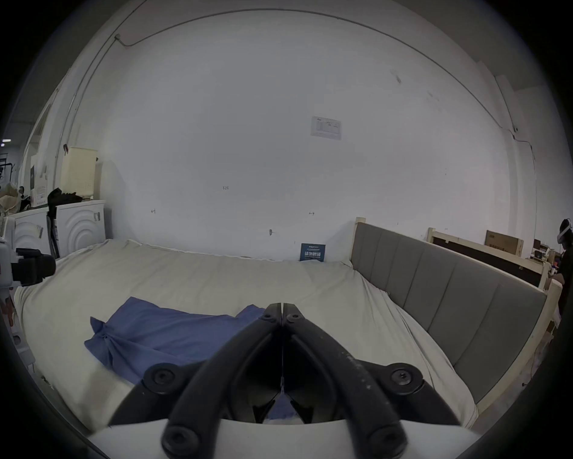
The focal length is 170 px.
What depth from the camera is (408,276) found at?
53.8 cm

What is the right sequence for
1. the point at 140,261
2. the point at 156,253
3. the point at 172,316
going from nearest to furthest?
the point at 172,316 < the point at 140,261 < the point at 156,253

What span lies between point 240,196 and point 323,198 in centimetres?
57.3

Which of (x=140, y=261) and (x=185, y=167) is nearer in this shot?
(x=140, y=261)

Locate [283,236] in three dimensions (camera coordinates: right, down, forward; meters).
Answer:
(-0.018, 0.050, 1.201)

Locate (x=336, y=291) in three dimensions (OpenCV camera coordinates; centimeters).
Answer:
(22.6, 27.9, 71.8)

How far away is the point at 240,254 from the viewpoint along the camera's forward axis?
3.943 feet

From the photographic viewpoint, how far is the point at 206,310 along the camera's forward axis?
51.4cm

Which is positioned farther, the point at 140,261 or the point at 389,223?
the point at 389,223

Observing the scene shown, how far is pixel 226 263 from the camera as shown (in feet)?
3.182

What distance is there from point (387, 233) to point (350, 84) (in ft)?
4.071

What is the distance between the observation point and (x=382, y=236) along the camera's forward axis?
77.6cm

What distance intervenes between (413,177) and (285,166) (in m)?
1.093

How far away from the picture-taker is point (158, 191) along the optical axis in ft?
3.597

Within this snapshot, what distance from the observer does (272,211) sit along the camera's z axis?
3.838 feet

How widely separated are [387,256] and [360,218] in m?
0.476

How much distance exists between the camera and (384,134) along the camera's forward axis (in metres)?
1.098

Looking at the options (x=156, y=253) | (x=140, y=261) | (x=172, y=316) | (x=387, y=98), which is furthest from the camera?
(x=387, y=98)

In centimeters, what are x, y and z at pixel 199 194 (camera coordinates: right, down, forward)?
(-62.9, -25.0, 112.2)

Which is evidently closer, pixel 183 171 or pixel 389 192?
pixel 183 171

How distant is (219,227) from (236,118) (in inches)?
31.64

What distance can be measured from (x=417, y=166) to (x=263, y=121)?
1321 millimetres

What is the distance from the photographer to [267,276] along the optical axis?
86.7 centimetres
